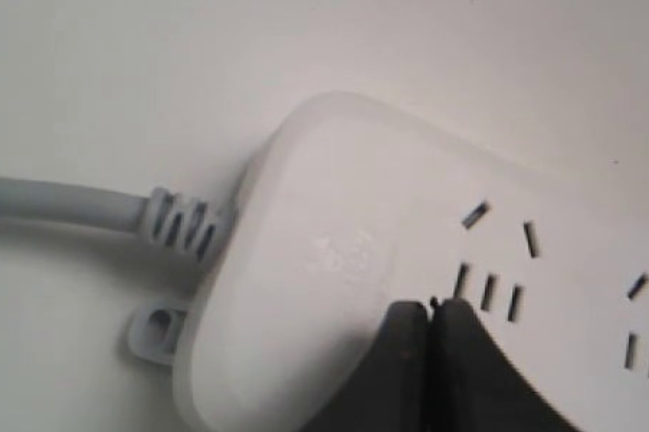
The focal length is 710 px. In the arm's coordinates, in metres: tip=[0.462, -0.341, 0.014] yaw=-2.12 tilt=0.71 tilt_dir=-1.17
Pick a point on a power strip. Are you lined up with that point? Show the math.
Power strip: at (324, 242)
Where the gripper would land if it went straight down: (338, 371)
Error right in the image ≈ -0.012 m
Error up in the image ≈ 0.025 m
Image right, in the arm's axes = (cos(yaw), sin(yaw)) = (cos(-2.12), sin(-2.12)) = (-0.522, -0.853)
Image up, in the arm's axes = (-sin(yaw), cos(yaw)) = (0.853, -0.522)
Move = error right × image right + error up × image up = -0.012 × (-0.522, -0.853) + 0.025 × (0.853, -0.522) = (0.028, -0.003) m
Target = tip + move = (0.462, -0.341) + (0.028, -0.003) = (0.490, -0.344) m
Length of the move = √(0.028² + (-0.003)²) = 0.028 m
Lined up (within 0.02 m)? 0.028 ≥ 0.02, so no
